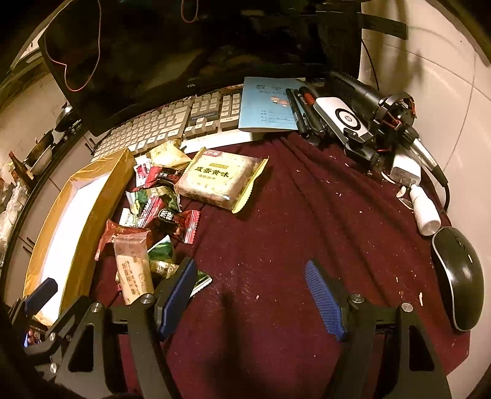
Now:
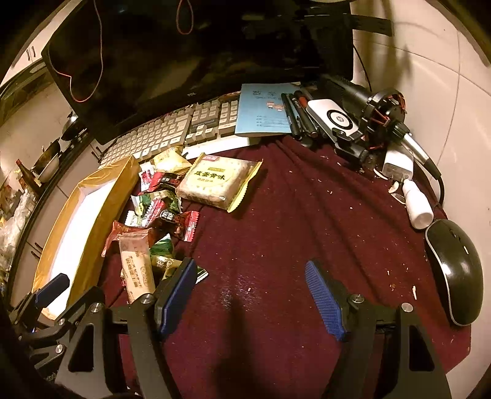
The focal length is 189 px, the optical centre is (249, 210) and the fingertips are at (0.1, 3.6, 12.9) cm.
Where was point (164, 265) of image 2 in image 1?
[165, 271]
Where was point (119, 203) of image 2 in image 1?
[113, 199]
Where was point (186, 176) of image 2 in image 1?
[185, 171]
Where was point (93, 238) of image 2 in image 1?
[86, 237]
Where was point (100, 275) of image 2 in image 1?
[93, 280]
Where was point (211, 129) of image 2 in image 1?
[211, 122]
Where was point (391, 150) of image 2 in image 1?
[399, 154]
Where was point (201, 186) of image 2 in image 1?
[203, 184]
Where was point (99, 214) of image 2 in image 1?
[92, 211]
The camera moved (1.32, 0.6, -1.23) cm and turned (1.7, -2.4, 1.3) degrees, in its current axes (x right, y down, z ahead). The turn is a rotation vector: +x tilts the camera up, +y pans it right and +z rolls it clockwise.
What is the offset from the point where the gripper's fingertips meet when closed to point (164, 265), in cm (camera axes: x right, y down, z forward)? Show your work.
Same point in image 1: (165, 271)
Lens distortion: significant, but it mostly cancels in the depth
Corrected for the turn = (165, 271) rotated by (-1.7, 2.4, -1.3) degrees = (175, 278)
Disparity in y = 278 - 265 = 13 px
Pixels from centre = 278 - 210 = 68 px
Depth = (focal length × move down - pixels from centre × move ahead) / disparity = (189 × 0.6 - 68 × (-1.23)) / 13 = (113.4 - (-83.64)) / 13 = 197.04 / 13 = 15.2 cm
Right of the camera ≈ -7.7 cm
Down from the camera ≈ 4.9 cm
Offset = (right, down, depth) - fingertips = (-7.7, 4.9, 15.2) - (0.1, 3.6, 12.9) = (-7.8, 1.3, 2.3) cm
Between the fingers? no
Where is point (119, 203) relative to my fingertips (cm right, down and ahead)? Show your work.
Same point in image 1: (113, 199)
Lens distortion: too large to triangulate
Depth by eye ≈ 24.3 cm
Right of the camera ≈ -20.3 cm
Down from the camera ≈ -1.2 cm
Offset = (right, down, depth) - fingertips = (-20.3, -1.2, 24.3) - (0.1, 3.6, 12.9) = (-20.4, -4.8, 11.4) cm
Between the fingers? no
